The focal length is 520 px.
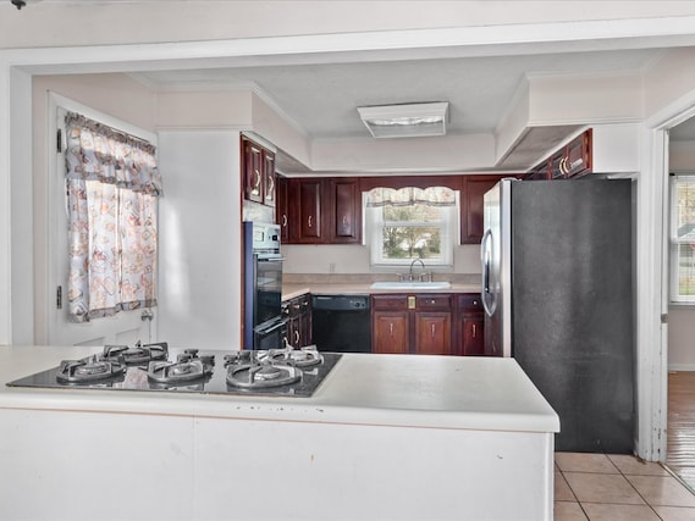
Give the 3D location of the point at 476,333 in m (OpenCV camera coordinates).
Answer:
(1.21, 0.68, 4.80)

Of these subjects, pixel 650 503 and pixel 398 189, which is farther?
pixel 398 189

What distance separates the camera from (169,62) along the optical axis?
6.68 feet

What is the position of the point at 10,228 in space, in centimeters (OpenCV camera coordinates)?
(-134, -13, 208)

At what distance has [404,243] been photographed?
565 centimetres

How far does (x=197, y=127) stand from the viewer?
11.1 ft

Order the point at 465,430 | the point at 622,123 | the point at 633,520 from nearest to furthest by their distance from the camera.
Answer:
1. the point at 465,430
2. the point at 633,520
3. the point at 622,123

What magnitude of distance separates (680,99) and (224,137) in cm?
262

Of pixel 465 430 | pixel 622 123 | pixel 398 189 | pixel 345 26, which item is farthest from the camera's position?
pixel 398 189

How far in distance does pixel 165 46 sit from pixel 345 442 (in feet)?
5.25

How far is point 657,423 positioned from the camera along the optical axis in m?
3.07

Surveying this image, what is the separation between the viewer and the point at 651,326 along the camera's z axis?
10.1 ft

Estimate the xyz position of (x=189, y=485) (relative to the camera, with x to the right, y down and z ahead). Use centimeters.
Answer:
(-41, 58, 134)

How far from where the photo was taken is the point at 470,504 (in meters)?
1.24

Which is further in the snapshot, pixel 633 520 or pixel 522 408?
pixel 633 520

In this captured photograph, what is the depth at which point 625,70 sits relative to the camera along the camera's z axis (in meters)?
3.08

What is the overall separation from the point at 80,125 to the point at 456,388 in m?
2.28

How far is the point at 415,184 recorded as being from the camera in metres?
5.38

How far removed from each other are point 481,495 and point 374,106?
3.17m

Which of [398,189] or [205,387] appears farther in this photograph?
[398,189]

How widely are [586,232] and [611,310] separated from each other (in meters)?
0.51

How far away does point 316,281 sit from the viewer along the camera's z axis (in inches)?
225

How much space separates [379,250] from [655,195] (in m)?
3.06
